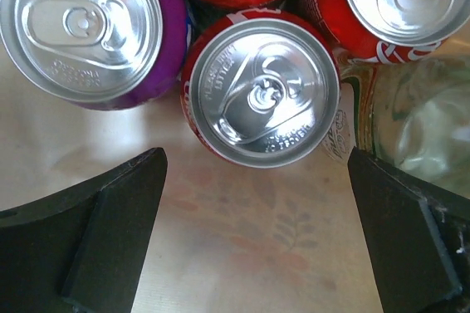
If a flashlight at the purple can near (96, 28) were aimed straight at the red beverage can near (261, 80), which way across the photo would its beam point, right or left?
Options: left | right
right
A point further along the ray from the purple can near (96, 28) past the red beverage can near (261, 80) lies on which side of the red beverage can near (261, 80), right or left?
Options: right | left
right
